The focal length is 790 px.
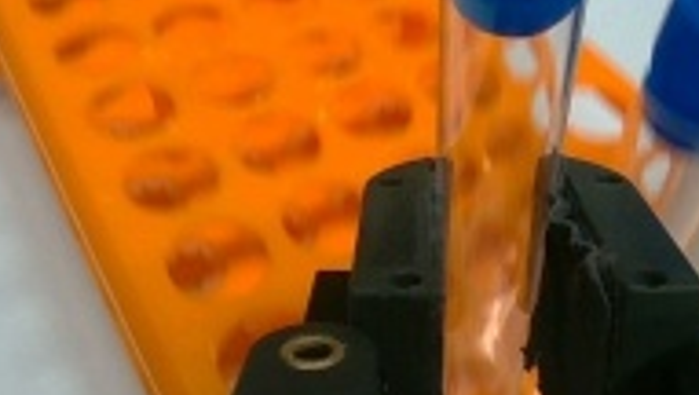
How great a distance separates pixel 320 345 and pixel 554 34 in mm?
35

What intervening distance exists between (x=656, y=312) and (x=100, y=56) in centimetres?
14.5

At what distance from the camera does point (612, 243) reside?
7.8cm

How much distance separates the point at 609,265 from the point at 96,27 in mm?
146

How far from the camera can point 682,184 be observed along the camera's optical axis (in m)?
0.085

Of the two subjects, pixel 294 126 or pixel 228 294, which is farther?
pixel 294 126

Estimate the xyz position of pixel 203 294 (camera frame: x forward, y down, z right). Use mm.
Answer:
(140, 17, -25)

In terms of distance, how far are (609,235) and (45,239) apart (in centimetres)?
16.4

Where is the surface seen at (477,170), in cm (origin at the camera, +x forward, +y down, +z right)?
(7.3, -0.3, 1.2)

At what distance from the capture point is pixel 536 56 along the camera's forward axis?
64 millimetres

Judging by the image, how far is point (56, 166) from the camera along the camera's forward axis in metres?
0.161

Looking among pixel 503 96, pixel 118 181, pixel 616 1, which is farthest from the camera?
pixel 616 1

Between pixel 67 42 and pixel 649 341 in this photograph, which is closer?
pixel 649 341

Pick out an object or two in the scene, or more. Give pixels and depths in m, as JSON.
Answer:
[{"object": "blue-capped tube", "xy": [517, 107], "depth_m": 0.067}, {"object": "orange rack", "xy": [192, 107], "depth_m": 0.171}]

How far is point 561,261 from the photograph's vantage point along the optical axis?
0.281 ft

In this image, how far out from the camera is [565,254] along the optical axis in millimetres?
85

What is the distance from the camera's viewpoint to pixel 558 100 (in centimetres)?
6.9

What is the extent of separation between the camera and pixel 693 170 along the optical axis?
8.1 cm
